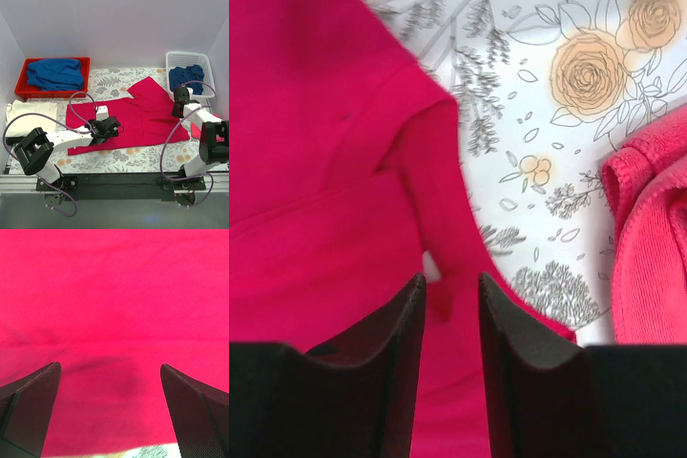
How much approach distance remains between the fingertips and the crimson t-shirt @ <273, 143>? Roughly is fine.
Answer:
I'd say 6 centimetres.
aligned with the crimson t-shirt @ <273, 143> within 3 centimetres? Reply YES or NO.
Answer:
NO
